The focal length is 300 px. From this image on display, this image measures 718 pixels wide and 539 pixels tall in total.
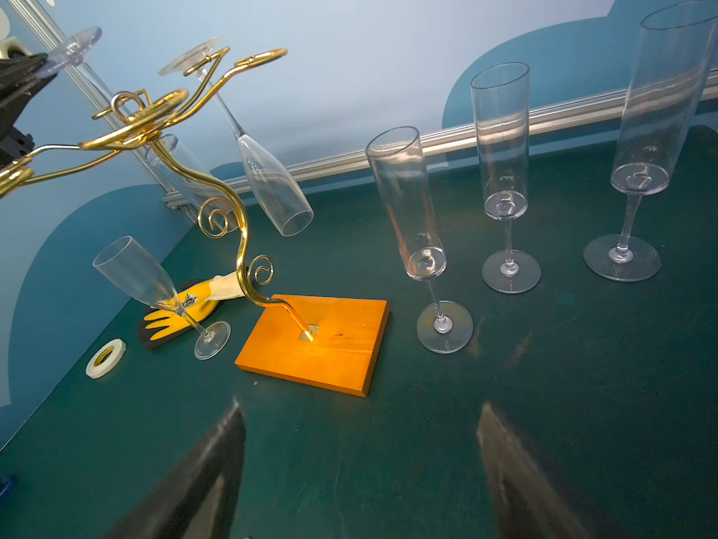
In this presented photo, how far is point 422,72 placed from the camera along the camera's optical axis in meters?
0.51

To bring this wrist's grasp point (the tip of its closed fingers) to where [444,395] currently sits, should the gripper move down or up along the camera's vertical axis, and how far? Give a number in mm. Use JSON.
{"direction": "down", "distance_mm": 83}

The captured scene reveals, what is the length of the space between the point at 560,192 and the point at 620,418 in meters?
0.32

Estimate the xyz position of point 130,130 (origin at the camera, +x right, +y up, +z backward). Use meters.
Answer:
(-0.177, 0.100, -0.225)

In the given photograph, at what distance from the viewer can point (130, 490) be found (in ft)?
1.33

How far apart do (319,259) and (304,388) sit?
23.4 centimetres

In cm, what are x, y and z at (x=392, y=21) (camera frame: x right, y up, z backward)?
(5.4, 37.3, -46.6)

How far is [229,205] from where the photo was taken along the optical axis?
318mm

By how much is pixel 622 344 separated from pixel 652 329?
33 millimetres

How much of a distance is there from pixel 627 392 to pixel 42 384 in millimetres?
988

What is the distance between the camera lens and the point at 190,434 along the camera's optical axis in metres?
0.43

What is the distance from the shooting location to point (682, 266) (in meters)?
0.34

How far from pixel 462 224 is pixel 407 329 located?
20.0 centimetres

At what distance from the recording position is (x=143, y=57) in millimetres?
625

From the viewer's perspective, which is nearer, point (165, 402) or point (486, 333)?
point (486, 333)

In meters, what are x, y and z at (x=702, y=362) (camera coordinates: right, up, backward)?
(0.311, -0.078, -0.283)

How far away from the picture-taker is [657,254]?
358 millimetres

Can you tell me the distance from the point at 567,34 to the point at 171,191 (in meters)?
0.96

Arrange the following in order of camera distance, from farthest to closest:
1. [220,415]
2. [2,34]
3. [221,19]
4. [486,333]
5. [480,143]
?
1. [2,34]
2. [221,19]
3. [220,415]
4. [486,333]
5. [480,143]

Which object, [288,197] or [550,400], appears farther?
[288,197]

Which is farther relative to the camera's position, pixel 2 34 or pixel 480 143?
pixel 2 34

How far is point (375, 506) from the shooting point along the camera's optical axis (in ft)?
0.99

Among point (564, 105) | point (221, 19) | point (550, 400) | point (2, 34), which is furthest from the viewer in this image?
point (2, 34)

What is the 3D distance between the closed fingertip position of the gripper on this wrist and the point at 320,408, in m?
0.31

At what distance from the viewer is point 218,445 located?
80 mm

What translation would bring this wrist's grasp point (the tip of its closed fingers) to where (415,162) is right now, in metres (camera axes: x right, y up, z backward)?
(0.047, 0.127, -0.145)

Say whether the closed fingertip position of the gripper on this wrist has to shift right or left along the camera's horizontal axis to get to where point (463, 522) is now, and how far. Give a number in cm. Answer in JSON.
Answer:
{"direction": "right", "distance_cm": 9.0}
